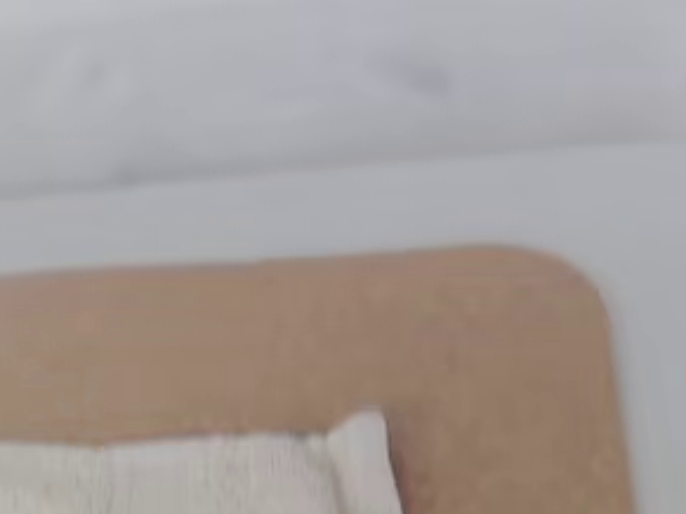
If I drew a straight line from the spot at pixel (307, 90) to the spot at pixel (531, 486), how long would it be? In inches, please. Number only.
17.2
If I drew a straight line from the spot at pixel (236, 262) to the spot at pixel (399, 215), how long would it be? In inches, please. Number only.
2.4
If I drew a straight line from the spot at pixel (255, 468) to the spot at pixel (378, 371), how long would it be? In inches, please. Number only.
2.0
What's the depth to the spot at pixel (531, 486)? In inches, please. Number only.
14.3
Estimate how far from the lens the spot at pixel (378, 371) is. In inches, please. Number only.
16.0
Distance of the spot at pixel (236, 262) from the lens? In inches, please. Number only.
18.0
How do the spot at pixel (255, 468) and the spot at pixel (95, 215) compare, which is closer to the camera?
spot at pixel (255, 468)
